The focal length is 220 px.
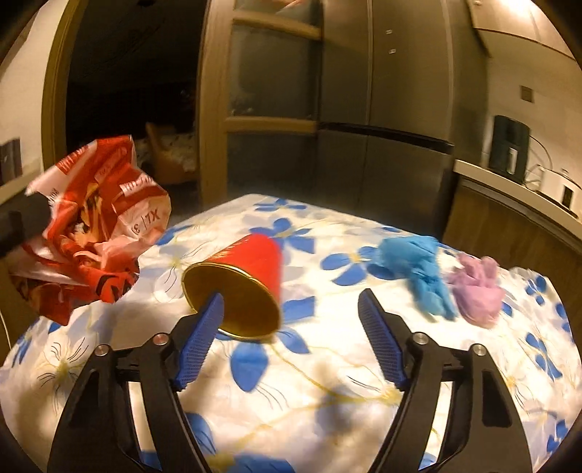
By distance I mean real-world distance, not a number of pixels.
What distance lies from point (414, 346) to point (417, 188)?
2.641 feet

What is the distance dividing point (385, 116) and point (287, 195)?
2.393ft

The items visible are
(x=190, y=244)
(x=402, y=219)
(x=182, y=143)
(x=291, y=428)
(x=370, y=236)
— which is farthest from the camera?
(x=182, y=143)

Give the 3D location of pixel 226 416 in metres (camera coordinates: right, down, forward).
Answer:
(-0.040, 0.112, 0.104)

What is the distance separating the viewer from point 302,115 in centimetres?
114.1

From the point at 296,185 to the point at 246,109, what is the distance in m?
0.535

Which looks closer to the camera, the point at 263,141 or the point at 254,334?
the point at 254,334

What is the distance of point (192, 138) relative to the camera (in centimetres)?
183.2

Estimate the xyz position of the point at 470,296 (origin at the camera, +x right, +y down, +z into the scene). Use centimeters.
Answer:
(20.5, 6.6, 18.7)

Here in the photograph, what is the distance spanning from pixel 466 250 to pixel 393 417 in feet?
2.813

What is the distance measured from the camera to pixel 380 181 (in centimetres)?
85.0

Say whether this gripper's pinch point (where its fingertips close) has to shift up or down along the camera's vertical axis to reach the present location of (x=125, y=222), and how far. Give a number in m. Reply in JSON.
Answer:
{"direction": "up", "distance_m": 0.043}

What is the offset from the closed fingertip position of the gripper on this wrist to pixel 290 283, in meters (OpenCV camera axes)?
(0.000, 0.011, 0.107)

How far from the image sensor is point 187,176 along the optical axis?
60.63 inches

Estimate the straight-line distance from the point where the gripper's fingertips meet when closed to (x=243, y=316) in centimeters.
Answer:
7.1

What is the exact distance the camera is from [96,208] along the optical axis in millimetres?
70

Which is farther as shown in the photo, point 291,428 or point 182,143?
point 182,143

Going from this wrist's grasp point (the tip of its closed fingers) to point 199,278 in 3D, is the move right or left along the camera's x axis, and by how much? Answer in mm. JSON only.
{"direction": "left", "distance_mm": 70}

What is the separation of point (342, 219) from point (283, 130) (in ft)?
2.774

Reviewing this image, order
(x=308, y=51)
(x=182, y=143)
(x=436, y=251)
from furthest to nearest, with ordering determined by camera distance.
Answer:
(x=182, y=143) → (x=308, y=51) → (x=436, y=251)

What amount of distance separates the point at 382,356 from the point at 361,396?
3.27 inches

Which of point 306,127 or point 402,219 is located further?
point 306,127

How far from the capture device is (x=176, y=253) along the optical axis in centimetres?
25.9

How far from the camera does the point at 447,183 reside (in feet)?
2.154

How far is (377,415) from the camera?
0.111m

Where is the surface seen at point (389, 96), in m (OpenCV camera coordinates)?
(0.390, -0.548, 0.683)

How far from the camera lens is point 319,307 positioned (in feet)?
0.680
